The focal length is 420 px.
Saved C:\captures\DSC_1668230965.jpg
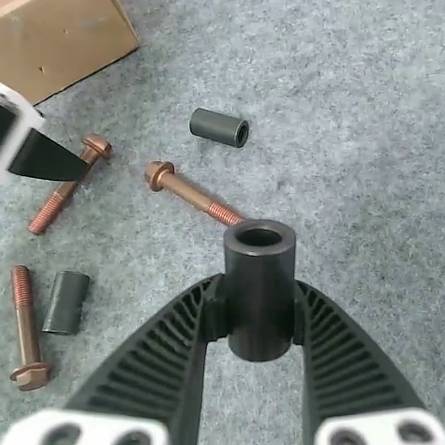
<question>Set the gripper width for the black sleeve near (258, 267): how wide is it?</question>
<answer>20mm</answer>
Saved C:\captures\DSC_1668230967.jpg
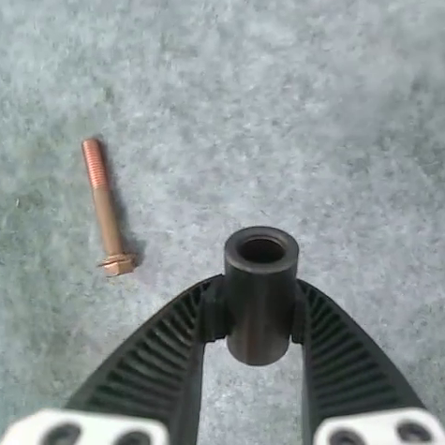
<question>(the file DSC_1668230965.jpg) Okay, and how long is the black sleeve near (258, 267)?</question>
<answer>42mm</answer>
